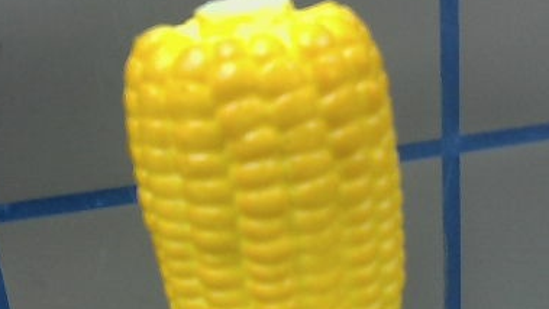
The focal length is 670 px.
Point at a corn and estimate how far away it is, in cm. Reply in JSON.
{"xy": [260, 118], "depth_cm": 10.4}
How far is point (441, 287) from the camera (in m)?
0.36
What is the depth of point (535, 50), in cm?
33.2
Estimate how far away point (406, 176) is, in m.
0.34
